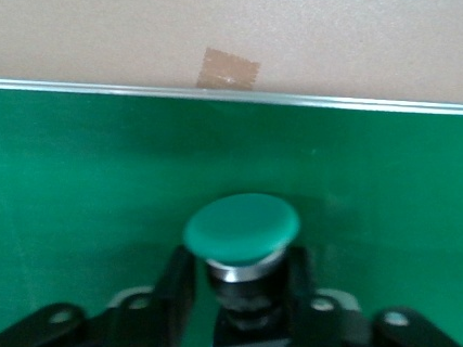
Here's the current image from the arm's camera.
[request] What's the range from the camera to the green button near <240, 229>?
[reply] 5.6 inches
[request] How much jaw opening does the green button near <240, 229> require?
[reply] 1.5 inches
